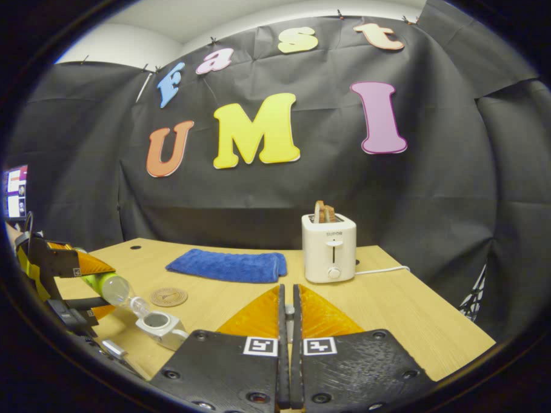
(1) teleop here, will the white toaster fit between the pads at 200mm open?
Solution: Yes
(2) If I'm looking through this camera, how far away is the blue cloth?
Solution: 501mm
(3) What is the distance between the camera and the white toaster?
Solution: 403mm
